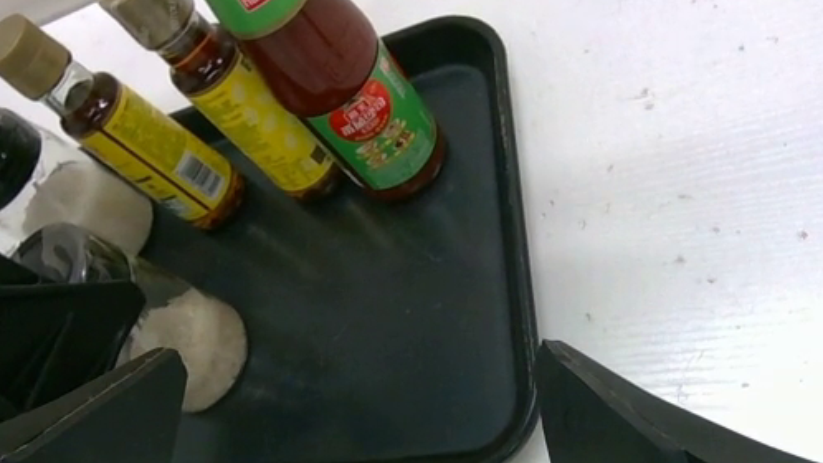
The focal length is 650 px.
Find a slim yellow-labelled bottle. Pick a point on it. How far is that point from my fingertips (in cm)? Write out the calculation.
Where the fingertips would meet: pixel (357, 359), depth: about 14.9 cm
Slim yellow-labelled bottle: pixel (157, 154), depth: about 33.9 cm
Ahead = object depth - fingertip depth = 33.9 - 14.9 = 19.0 cm
Right of the fingertips: about -11.1 cm
Down from the fingertips: about -8.2 cm
Distance = sqrt(ahead^2 + right^2 + down^2) = sqrt(19.0^2 + (-11.1)^2 + (-8.2)^2) = 23.5 cm
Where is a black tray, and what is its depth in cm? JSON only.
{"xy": [389, 315], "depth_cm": 32.0}
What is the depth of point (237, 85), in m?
0.290
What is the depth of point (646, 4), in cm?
32.3
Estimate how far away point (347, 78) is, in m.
0.265
